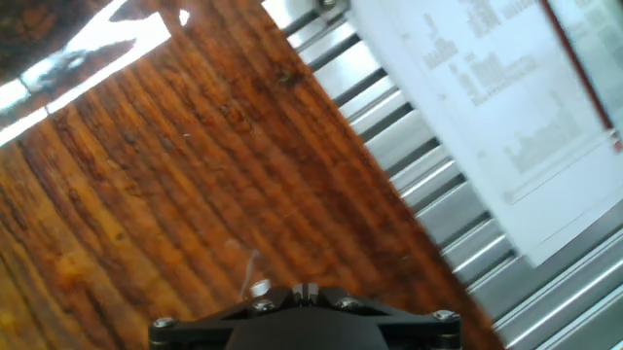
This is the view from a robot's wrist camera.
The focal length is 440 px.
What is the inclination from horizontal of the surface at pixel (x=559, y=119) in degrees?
1
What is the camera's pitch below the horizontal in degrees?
86
